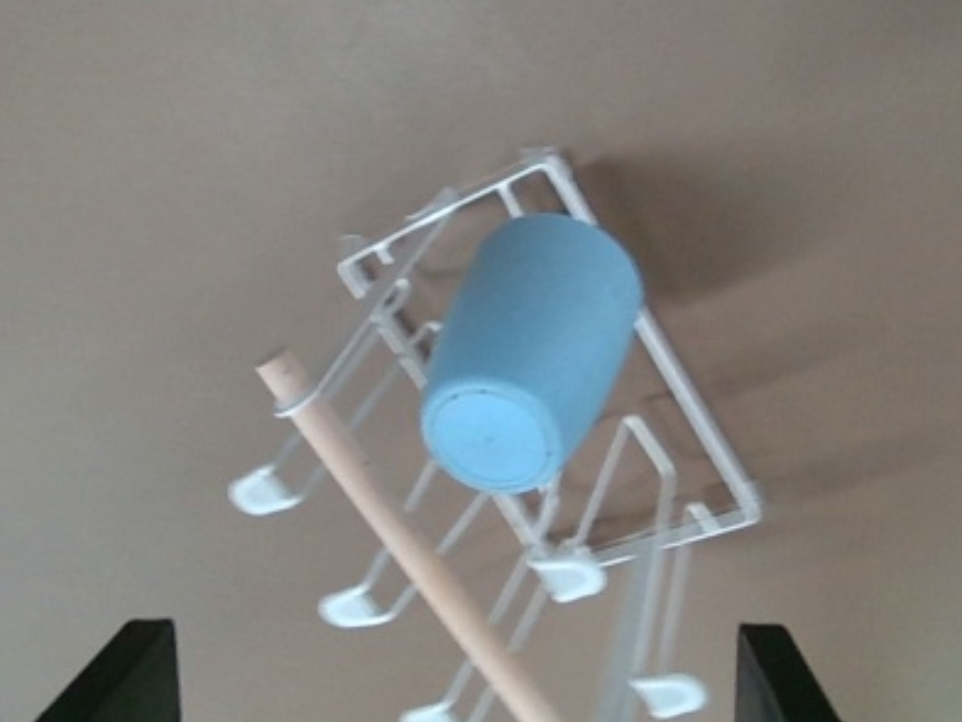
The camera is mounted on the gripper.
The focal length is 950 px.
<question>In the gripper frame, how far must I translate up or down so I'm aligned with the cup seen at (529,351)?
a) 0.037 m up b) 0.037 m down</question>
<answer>a</answer>
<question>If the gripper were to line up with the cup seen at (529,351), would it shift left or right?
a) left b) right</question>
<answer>b</answer>
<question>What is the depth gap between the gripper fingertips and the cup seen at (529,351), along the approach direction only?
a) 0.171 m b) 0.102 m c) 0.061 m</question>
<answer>a</answer>
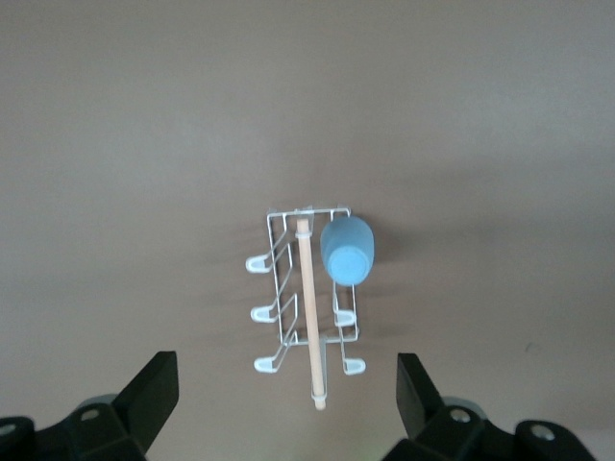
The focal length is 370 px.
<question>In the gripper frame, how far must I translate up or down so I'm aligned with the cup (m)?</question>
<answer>0.018 m up</answer>
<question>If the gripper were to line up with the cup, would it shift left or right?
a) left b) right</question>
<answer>b</answer>
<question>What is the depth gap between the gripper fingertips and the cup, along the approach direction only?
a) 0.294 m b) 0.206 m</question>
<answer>a</answer>
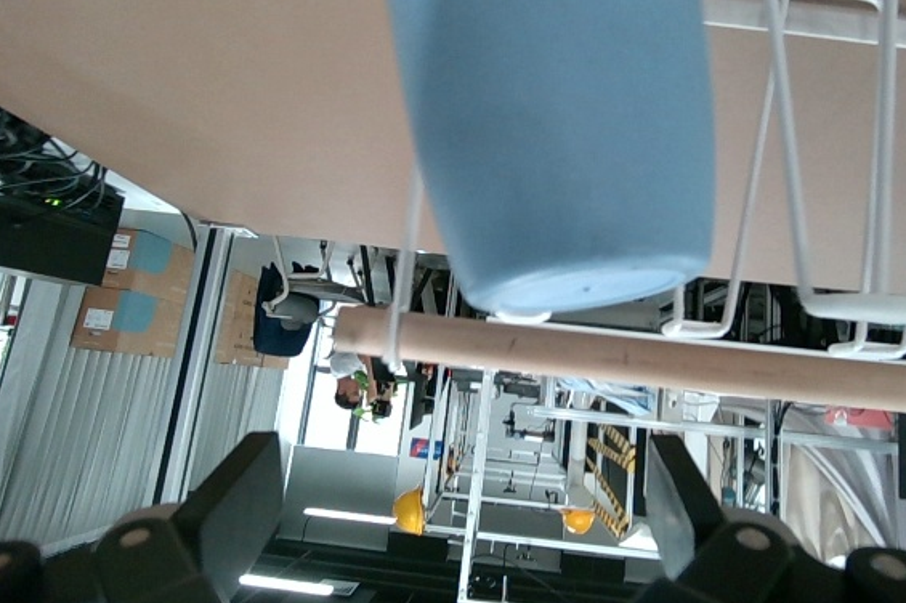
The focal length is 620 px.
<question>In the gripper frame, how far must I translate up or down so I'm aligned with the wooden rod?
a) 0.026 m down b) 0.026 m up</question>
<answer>b</answer>
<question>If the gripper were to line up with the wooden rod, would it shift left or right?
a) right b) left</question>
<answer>a</answer>
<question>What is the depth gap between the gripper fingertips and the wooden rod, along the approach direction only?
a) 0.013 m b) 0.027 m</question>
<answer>a</answer>
